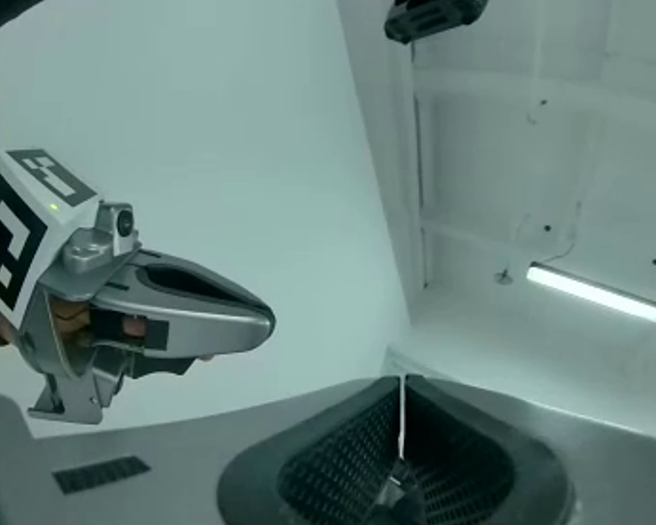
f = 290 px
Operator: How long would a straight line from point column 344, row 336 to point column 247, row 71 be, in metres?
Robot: about 1.81 m
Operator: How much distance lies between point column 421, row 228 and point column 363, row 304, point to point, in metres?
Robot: about 1.29 m
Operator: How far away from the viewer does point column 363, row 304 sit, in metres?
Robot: about 2.28 m
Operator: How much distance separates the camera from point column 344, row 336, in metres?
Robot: about 2.18 m
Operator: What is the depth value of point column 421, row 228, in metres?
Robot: about 3.04 m
